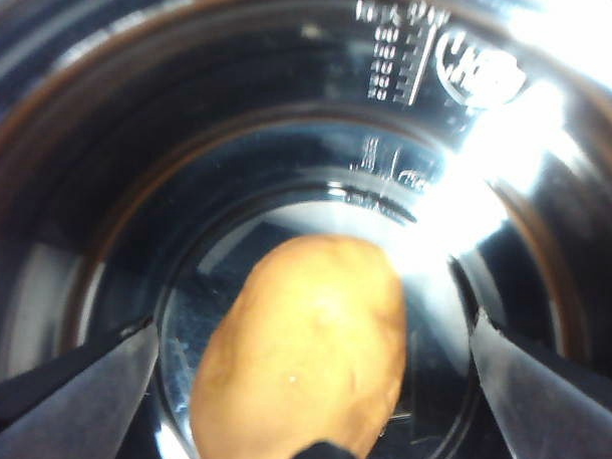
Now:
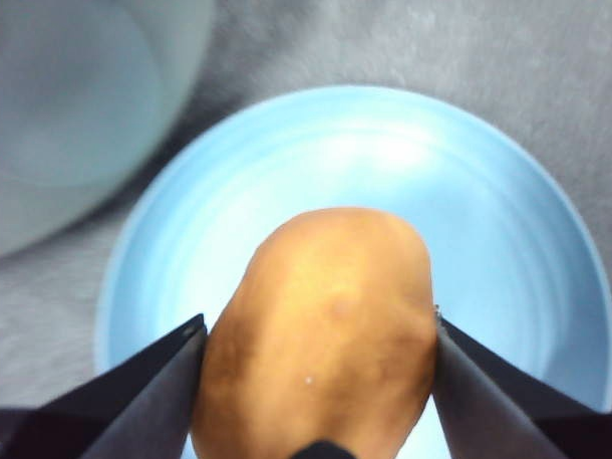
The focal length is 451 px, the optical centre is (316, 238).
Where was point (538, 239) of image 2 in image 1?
out of view
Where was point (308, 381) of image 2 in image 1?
moved
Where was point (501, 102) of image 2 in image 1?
out of view
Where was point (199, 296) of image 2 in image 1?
out of view
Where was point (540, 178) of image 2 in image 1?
out of view
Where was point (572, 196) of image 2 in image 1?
out of view
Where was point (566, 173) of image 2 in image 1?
out of view
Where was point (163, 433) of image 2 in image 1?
on the gripper
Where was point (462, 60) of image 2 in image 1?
out of view
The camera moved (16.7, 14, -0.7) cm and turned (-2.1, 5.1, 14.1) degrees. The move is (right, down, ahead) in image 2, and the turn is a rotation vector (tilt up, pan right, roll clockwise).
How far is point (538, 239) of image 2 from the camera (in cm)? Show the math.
In image 1: out of view, so can't triangulate
Estimated depth: about 20.0 cm
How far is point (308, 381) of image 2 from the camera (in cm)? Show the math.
In image 1: it moved, so can't triangulate
Estimated depth: about 9.1 cm
